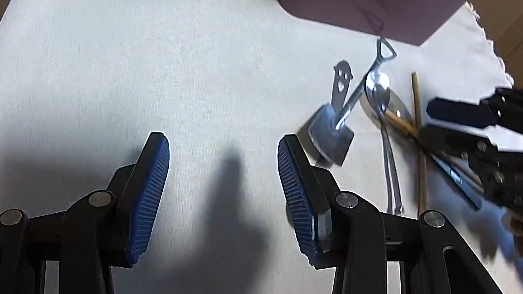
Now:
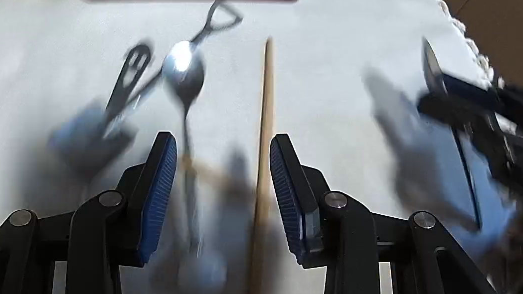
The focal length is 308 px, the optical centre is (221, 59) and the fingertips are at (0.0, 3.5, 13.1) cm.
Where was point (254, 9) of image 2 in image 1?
[398, 47]
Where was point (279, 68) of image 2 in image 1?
[421, 95]
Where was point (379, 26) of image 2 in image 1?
[466, 73]
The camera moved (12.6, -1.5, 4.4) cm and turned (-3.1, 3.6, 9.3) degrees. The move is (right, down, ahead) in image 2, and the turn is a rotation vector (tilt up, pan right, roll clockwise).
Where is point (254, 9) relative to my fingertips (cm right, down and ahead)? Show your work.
In image 1: (398, 47)
Lens distortion: too large to triangulate
Depth by eye ≈ 22.6 cm
Right of the camera = (x − centre x) × depth / focal length = (254 − 221) × 22.6 / 308 = 2.4 cm
Down from the camera = (y − centre y) × depth / focal length = (9 − 59) × 22.6 / 308 = -3.7 cm
Offset = (right, down, depth) − fingertips = (2.4, -3.7, 22.6) − (0.0, 3.5, 13.1) = (2.4, -7.2, 9.5) cm
Between the fingers? no
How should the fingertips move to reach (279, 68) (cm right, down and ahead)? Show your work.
In image 1: (421, 95)
Lens distortion: too large to triangulate
Depth by eye ≈ 19.9 cm
Right of the camera = (x − centre x) × depth / focal length = (279 − 221) × 19.9 / 308 = 3.7 cm
Down from the camera = (y − centre y) × depth / focal length = (68 − 59) × 19.9 / 308 = 0.6 cm
Offset = (right, down, depth) − fingertips = (3.7, 0.6, 19.9) − (0.0, 3.5, 13.1) = (3.7, -2.9, 6.8) cm
Between the fingers? no
